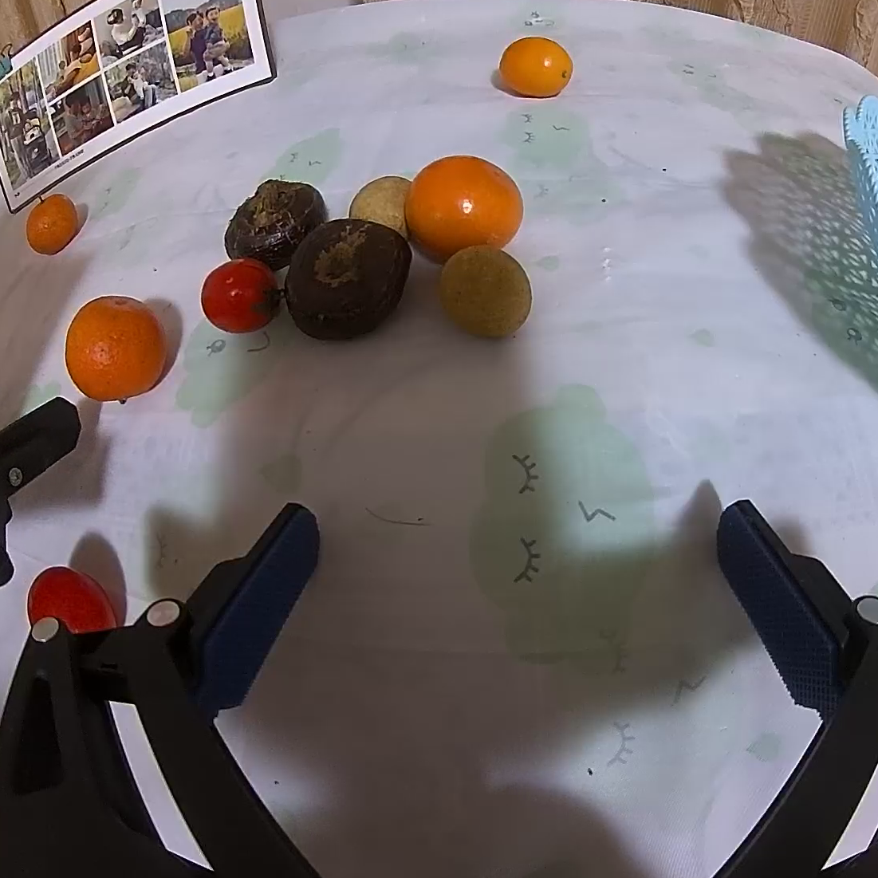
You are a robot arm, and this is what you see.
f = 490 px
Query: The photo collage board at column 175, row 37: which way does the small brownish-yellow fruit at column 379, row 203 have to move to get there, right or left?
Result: left
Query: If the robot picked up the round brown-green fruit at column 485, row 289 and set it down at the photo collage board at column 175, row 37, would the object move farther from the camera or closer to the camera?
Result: farther
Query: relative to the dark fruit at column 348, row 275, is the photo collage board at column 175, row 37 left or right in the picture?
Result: left
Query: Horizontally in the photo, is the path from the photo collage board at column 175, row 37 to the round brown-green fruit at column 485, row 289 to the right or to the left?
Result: right
